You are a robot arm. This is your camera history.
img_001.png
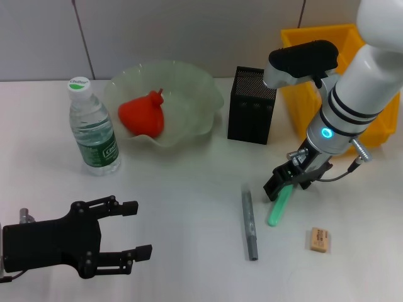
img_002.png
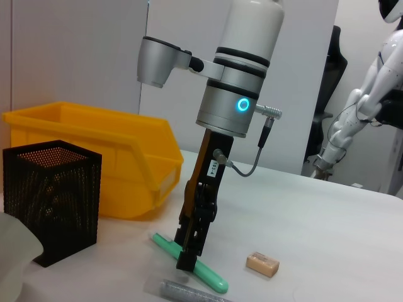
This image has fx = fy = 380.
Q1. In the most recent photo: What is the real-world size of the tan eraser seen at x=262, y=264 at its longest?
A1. Around 1.4in

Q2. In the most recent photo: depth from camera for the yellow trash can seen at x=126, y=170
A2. Around 19.2in

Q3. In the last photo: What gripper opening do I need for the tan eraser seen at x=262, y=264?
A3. Around 0.8in

